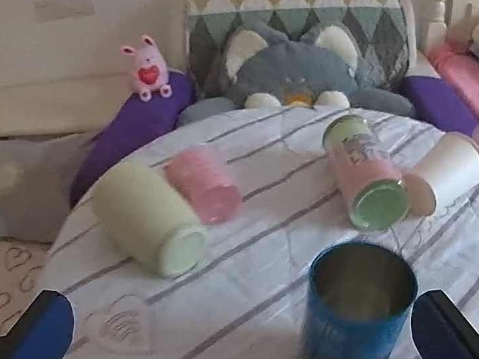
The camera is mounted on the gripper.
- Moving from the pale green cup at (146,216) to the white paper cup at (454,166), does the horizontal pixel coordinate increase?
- yes
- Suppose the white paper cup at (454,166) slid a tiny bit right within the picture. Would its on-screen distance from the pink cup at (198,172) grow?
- yes
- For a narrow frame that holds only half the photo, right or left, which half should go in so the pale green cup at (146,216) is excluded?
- right
